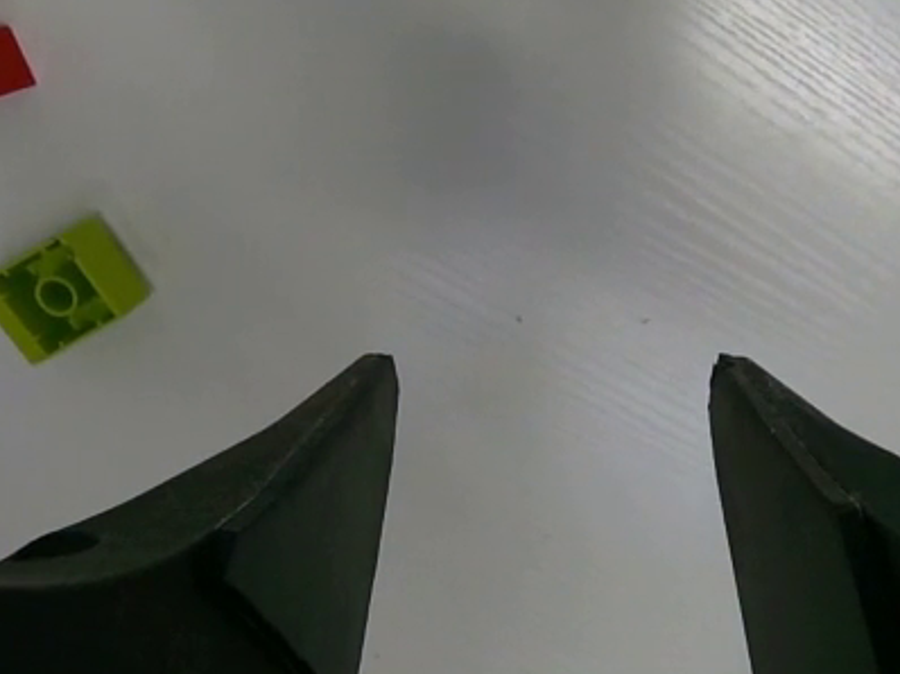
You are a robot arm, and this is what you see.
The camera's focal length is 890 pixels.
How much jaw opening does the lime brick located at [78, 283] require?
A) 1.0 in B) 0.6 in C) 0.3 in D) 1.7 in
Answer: D) 1.7 in
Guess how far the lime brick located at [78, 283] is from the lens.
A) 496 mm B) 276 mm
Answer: B) 276 mm
